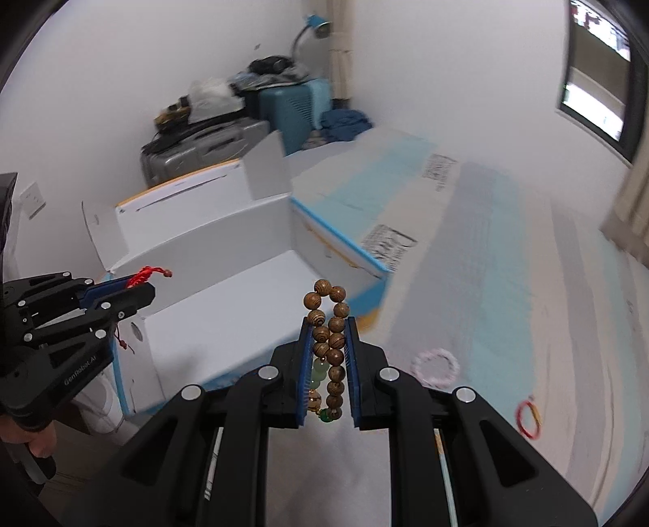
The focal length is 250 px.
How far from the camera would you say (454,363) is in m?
0.331

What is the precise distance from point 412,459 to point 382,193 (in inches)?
28.18

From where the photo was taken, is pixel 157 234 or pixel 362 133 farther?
pixel 362 133

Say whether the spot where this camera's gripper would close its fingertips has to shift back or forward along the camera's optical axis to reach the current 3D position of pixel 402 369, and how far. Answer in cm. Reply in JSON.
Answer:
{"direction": "forward", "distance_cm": 19.9}

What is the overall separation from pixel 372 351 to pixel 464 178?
3.063 feet

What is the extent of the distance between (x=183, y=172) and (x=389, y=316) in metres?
0.664

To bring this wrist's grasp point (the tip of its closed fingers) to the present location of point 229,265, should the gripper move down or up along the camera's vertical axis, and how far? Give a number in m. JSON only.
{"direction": "up", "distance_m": 0.033}

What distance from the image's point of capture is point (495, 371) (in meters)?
0.321

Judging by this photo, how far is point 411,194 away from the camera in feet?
2.350

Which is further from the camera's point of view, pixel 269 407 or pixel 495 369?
pixel 495 369

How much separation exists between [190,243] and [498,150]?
3.826ft

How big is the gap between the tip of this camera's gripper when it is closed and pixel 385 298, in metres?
0.312

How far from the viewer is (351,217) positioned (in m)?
0.606

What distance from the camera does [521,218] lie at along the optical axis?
67.7cm

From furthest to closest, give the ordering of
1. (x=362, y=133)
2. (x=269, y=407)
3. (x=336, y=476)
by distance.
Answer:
(x=362, y=133) > (x=336, y=476) > (x=269, y=407)

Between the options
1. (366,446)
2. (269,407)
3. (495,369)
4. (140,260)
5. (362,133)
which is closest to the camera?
(269,407)

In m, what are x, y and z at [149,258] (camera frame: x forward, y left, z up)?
(0.304, 0.274, 0.007)

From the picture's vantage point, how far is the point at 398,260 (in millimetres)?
502

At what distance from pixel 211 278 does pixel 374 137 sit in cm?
91.2

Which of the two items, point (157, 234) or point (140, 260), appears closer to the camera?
point (140, 260)

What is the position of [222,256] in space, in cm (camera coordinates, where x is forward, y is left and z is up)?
(39.7, 18.5, 1.2)

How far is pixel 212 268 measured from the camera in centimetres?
39.6

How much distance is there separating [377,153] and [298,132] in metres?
0.340

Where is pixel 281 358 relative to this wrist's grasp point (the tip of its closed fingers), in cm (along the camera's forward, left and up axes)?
(-4.0, 2.0, 0.0)

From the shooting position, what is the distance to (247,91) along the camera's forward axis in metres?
0.747

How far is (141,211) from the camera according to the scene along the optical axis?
1.453ft

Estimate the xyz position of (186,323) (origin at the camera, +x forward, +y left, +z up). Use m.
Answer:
(0.351, 0.235, -0.098)
